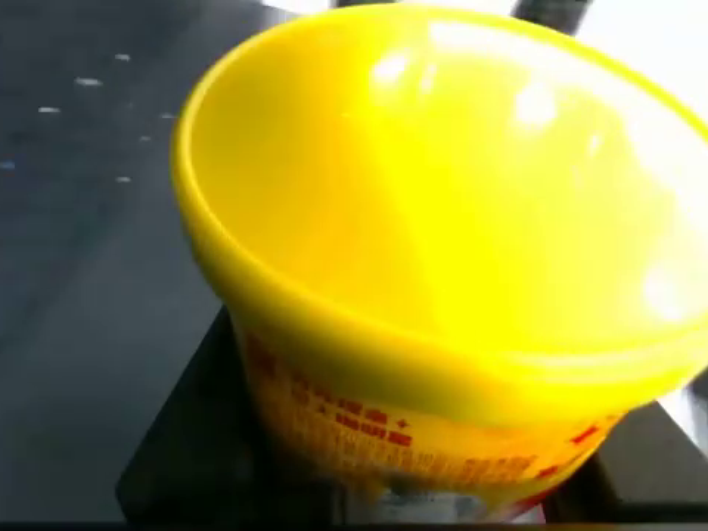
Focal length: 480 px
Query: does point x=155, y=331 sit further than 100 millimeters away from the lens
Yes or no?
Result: Yes
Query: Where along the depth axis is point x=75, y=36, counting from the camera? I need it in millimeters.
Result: Depth: 259 millimeters.
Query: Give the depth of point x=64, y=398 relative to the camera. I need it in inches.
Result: Estimated at 9.7 inches.
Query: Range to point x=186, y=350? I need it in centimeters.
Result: Its depth is about 26.9 centimeters.
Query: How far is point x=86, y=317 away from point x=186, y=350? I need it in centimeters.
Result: The distance is about 6.2 centimeters.
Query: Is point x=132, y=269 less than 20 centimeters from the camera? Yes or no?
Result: No
